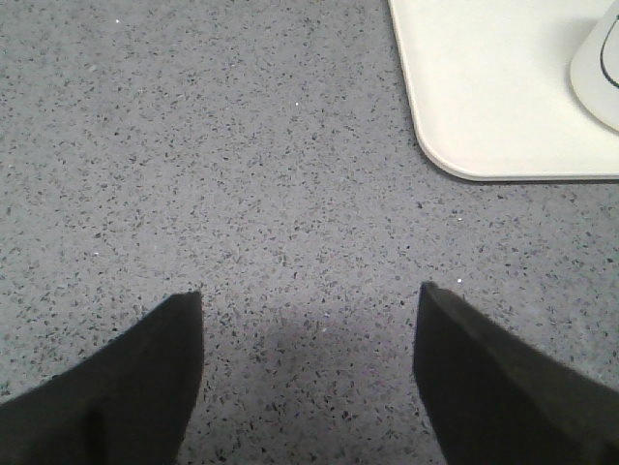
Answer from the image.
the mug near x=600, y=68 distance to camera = 11.7 inches
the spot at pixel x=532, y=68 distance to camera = 13.0 inches
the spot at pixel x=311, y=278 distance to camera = 9.6 inches
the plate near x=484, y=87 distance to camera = 12.5 inches
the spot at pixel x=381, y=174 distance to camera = 11.0 inches
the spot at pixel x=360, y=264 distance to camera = 9.9 inches
